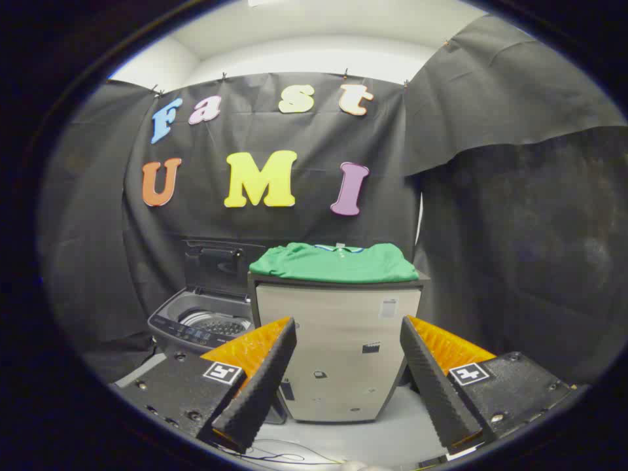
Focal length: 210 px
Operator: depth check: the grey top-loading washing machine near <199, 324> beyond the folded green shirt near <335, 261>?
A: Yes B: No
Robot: A
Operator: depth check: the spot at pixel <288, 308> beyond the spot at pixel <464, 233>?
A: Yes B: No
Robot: B
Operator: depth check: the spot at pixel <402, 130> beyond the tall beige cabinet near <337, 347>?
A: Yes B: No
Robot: A
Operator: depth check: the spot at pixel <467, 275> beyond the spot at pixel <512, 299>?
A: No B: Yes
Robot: B
